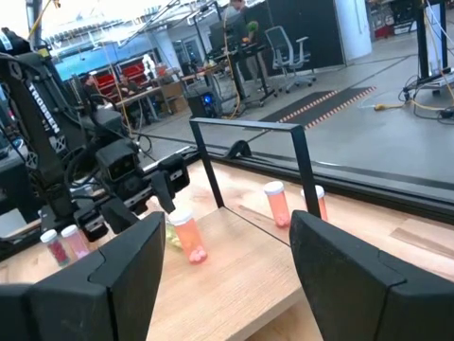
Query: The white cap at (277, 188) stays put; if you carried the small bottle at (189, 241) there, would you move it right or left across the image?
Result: right
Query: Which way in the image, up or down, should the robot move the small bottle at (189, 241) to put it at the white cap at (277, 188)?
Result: up
